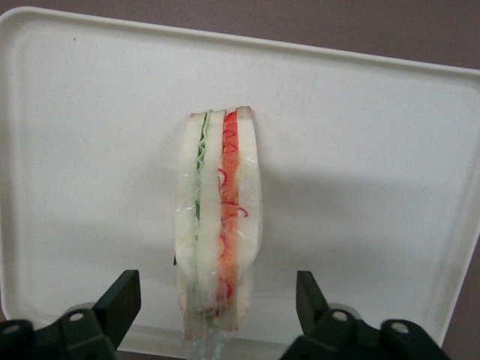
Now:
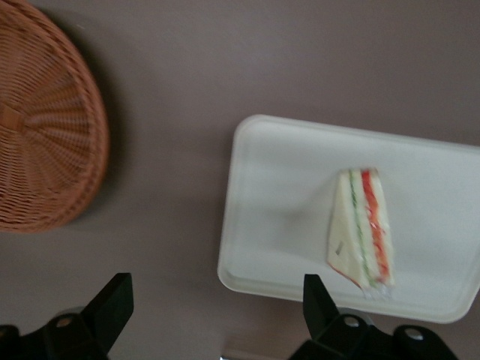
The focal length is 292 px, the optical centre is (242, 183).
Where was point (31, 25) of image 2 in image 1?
out of view
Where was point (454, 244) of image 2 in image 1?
[402, 241]
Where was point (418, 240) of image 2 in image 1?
[342, 237]
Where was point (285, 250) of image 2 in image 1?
[121, 264]
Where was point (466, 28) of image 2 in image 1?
out of view
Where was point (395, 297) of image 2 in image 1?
hidden
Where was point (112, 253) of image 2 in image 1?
out of view
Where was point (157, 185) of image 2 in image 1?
out of view
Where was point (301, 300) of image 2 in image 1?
[159, 351]
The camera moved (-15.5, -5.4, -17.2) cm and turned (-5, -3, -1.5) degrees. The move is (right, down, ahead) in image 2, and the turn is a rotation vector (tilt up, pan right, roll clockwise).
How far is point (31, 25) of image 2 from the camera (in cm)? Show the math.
Match in image 1: out of view, so can't triangulate
Depth by eye: about 30.2 cm
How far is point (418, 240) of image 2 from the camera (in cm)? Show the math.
Match in image 1: (342, 237)
Lens distortion: small
With the camera's turn undone = (342, 237) rotated by (5, 3, 1.5) degrees = (357, 215)
Parallax in x = 357 - 418 = -61 px
Pixels from centre = 357 - 242 = 115 px
Depth = (focal length * move right - pixels from centre * move ahead) / parallax = (292 * (-15.5) - 115 * (-17.2)) / (-61) = (-4526 - (-1978)) / (-61) = -2548 / (-61) = 41.8 cm
